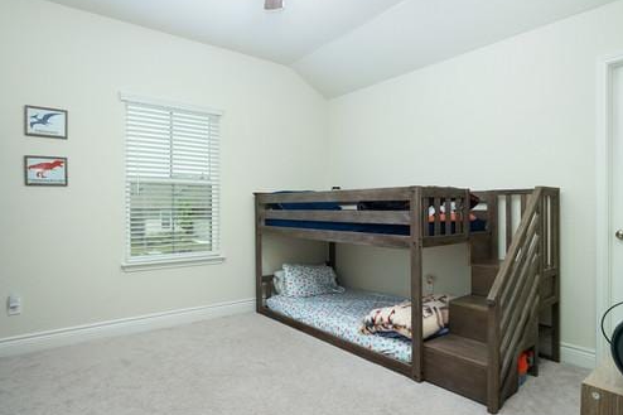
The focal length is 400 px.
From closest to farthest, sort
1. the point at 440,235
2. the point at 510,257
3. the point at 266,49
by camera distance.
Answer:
the point at 510,257, the point at 440,235, the point at 266,49

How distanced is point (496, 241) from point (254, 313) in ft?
7.46

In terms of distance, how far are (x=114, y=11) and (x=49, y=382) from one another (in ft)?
8.68

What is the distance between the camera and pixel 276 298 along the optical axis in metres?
3.74

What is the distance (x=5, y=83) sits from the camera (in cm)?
276

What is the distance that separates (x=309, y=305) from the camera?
11.3 feet

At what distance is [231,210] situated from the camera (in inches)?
150

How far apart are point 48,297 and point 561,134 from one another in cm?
378

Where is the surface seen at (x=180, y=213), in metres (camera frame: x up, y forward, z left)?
(-0.06, 3.55, 1.17)

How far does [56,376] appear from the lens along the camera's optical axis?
2.42m

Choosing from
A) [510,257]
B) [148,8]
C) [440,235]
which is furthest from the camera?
[148,8]

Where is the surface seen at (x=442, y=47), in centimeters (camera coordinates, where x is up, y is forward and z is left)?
(128, 317, -104)

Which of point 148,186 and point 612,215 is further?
point 148,186

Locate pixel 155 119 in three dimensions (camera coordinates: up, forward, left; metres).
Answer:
(0.75, 3.40, 1.33)

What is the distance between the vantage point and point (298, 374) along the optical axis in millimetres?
2451

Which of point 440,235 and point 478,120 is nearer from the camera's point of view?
point 440,235

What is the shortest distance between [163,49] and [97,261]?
1853 mm

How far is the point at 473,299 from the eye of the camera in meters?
2.58

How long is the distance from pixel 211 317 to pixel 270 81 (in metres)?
2.40

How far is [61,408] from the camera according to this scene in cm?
205

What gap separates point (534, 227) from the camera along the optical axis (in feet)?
7.74

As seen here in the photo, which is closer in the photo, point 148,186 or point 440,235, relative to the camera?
point 440,235

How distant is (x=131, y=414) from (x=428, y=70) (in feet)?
10.7
